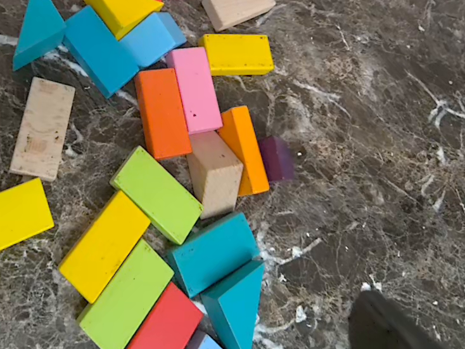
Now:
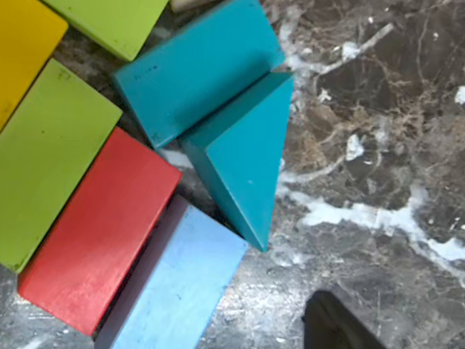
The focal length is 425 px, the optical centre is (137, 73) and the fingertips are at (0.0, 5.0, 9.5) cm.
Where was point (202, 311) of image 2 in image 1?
out of view
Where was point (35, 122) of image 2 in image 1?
[131, 273]
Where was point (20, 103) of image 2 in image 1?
[124, 261]
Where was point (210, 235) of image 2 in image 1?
out of view
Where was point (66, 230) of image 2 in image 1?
[140, 339]
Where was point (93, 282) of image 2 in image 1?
out of view
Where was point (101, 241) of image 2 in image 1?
out of view
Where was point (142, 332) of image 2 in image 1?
out of view
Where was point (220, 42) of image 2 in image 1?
[226, 239]
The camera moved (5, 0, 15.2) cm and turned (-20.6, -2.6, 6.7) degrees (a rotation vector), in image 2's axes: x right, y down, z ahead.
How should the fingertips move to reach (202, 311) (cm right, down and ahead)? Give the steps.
Match in image 1: out of view, so can't triangulate
Depth ≈ 15.3 cm
Right of the camera ≈ 2.3 cm
Down from the camera ≈ 8.0 cm
From the fingertips = (right, down, depth) − fingertips = (2.3, 8.0, 15.3) − (0.0, 5.0, 9.5) = (2.3, 3.0, 5.8) cm
Between the fingers? no
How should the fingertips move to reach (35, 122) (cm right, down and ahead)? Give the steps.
Match in image 1: (131, 273)
Lens distortion: small
With the camera's turn undone = (131, 273) rotated by (20.6, 2.6, -6.7) degrees = (163, 106)
Shift in x = 163 − 35 = 128 px
Pixels from centre = 163 − 137 = 26 px
Depth = (focal length × move right − pixels from centre × move ahead) ÷ shift = (425 × 5 − 26 × 15.2) ÷ 128 = (2125 − 395.2) ÷ 128 = 1729.8 ÷ 128 = 13.5 cm
Right of the camera = (x − centre x) × depth ÷ focal length = (35 − 137) × 13.5 ÷ 425 = -3.2 cm
Down from the camera = (y − centre y) × depth ÷ focal length = (122 − 73) × 13.5 ÷ 425 = 1.6 cm
From the fingertips = (right, down, depth) − fingertips = (-3.2, 1.6, 13.5) − (0.0, 5.0, 9.5) = (-3.2, -3.4, 4.0) cm
Between the fingers? no
